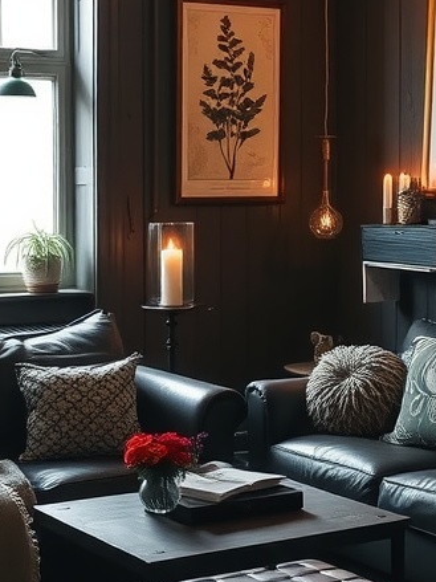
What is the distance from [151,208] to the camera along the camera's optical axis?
19.5ft

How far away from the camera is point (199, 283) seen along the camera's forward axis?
6.07 m

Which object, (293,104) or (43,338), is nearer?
(43,338)

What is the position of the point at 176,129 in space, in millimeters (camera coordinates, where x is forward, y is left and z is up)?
(5965, 177, 699)

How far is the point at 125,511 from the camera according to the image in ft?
12.7

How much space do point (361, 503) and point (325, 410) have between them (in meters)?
0.95

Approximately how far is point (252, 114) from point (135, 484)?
2.11 metres

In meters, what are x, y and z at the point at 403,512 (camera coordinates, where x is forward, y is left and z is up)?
(4.44, -0.60, -0.72)

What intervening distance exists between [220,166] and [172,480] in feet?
8.33

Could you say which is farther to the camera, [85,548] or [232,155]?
[232,155]

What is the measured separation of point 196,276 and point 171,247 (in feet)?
2.29

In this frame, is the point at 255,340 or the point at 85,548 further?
the point at 255,340

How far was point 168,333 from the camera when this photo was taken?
18.5 feet

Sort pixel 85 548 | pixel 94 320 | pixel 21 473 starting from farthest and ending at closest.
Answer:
pixel 94 320
pixel 21 473
pixel 85 548

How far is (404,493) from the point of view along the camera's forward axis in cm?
446

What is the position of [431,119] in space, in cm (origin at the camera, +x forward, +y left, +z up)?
(570, -89, 72)

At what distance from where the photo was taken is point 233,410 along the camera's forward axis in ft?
16.1

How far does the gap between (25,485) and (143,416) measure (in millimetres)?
808

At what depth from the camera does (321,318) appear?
6414 millimetres

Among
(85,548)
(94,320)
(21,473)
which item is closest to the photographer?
(85,548)

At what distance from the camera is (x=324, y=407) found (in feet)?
16.9

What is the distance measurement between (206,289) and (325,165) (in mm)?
807

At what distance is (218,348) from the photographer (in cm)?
615
